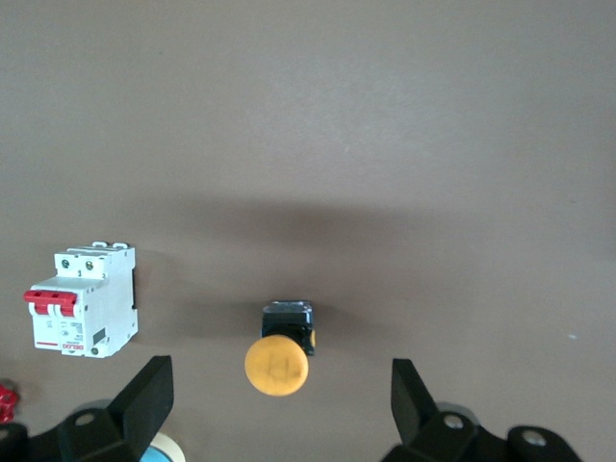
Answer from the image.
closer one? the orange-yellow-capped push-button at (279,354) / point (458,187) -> the orange-yellow-capped push-button at (279,354)
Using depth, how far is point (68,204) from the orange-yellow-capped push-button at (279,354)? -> roughly 21.2 centimetres
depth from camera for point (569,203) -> I'd estimate 27.4 centimetres.
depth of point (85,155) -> It's about 28.9 centimetres away.
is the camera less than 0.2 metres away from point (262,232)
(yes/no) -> no
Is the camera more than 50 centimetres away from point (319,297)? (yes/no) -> no
